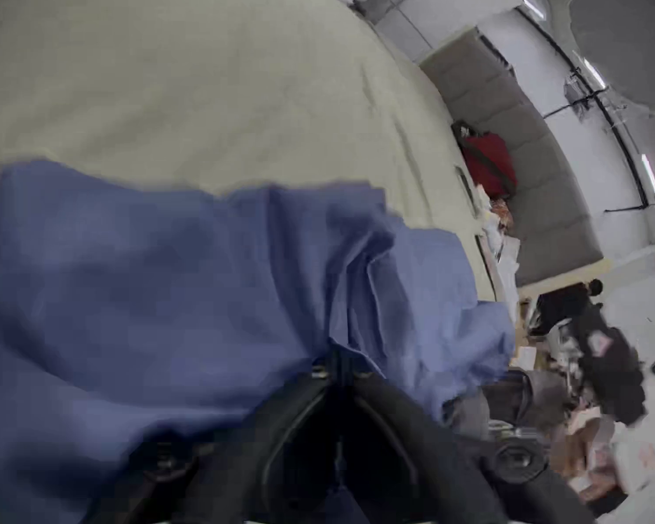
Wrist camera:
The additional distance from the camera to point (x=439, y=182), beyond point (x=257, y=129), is 9.7 in.
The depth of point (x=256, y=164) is 5.5 in.
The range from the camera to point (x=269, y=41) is 7.4 in.
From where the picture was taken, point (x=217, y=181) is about 4.7 in away.
